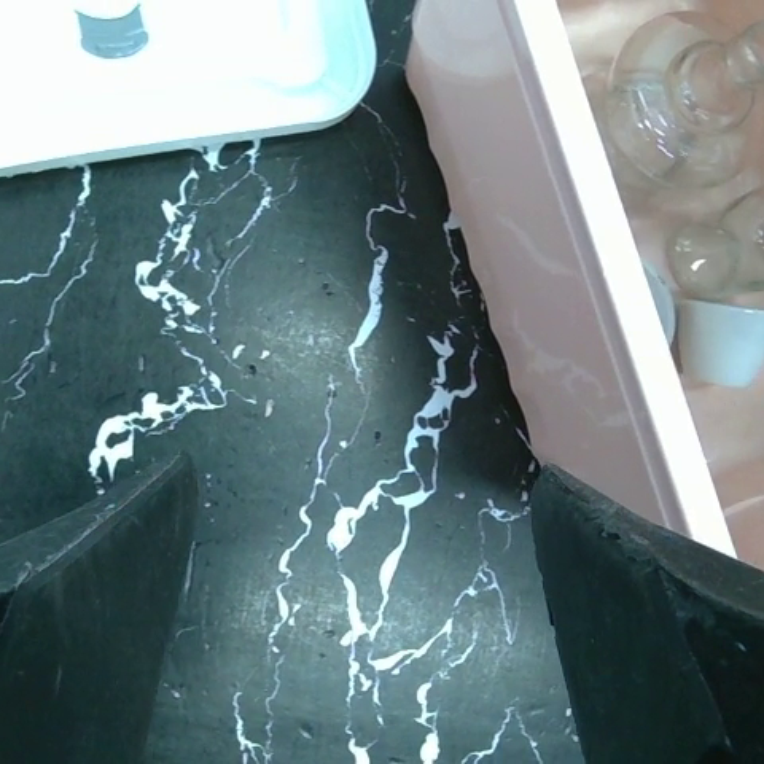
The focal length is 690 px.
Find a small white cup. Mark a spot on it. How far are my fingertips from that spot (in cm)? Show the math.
Where the fingertips would meet: at (360, 475), depth ≈ 14.9 cm
Small white cup: at (726, 333), depth ≈ 31.3 cm
Ahead = object depth − fingertip depth = 31.3 − 14.9 = 16.4 cm
Right of the fingertips ≈ 16.5 cm
Down from the fingertips ≈ -4.4 cm
Straight-line distance = √(ahead² + right² + down²) = √(16.4² + 16.5² + (-4.4)²) = 23.7 cm
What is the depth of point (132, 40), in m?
0.293
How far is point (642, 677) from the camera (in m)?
0.088
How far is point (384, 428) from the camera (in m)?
0.315
